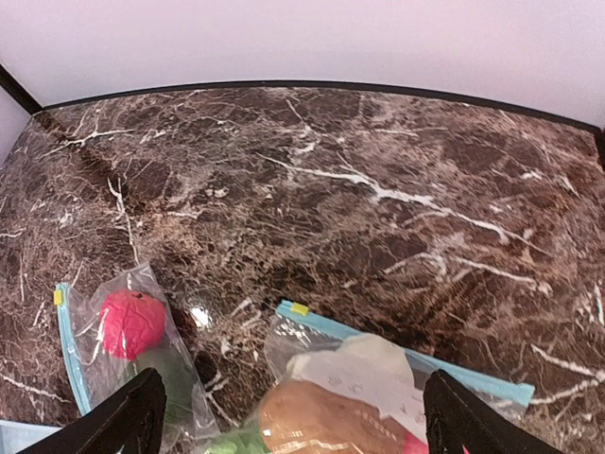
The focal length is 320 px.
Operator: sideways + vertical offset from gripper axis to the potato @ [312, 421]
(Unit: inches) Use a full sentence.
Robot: To center the potato @ [312, 421] on the tool axis, the gripper moves 0.4 inches to the right and 2.7 inches down.
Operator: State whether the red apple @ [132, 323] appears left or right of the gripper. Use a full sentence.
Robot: Relative to the gripper, the red apple @ [132, 323] is on the left.
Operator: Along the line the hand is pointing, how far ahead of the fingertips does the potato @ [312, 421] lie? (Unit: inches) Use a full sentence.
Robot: Counting only the direction the gripper points, the potato @ [312, 421] is ahead of the jaw tips by 1.1 inches.
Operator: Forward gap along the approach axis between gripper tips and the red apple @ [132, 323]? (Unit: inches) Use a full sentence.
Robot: To be level with the red apple @ [132, 323], the gripper must still advance 4.9 inches.
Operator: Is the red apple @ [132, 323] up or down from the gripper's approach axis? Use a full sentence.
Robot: To aim directly at the red apple @ [132, 323], the end effector must shift, in its own frame, down.
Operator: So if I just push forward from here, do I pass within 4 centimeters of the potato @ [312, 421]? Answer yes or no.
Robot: No
